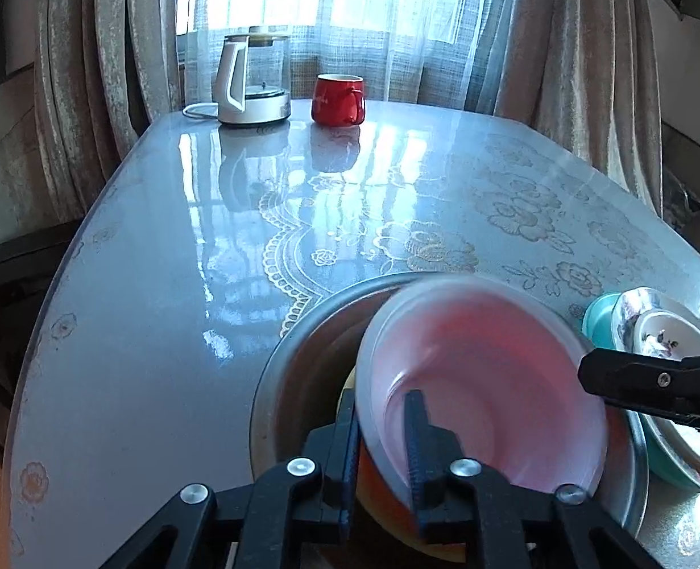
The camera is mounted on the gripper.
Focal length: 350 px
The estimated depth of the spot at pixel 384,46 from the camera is 86.0 cm.
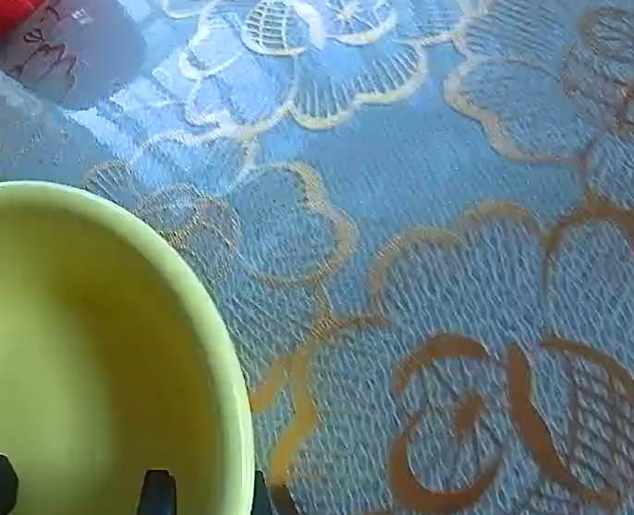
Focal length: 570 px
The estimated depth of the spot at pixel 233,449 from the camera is 8.8 cm.
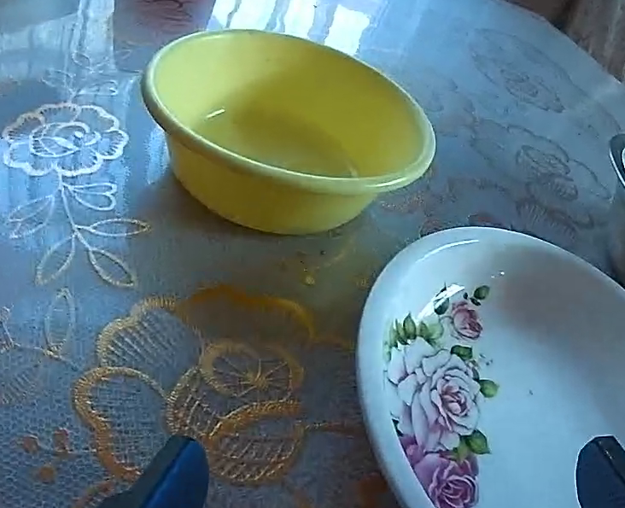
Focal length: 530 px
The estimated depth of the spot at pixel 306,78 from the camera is 23.1 cm.
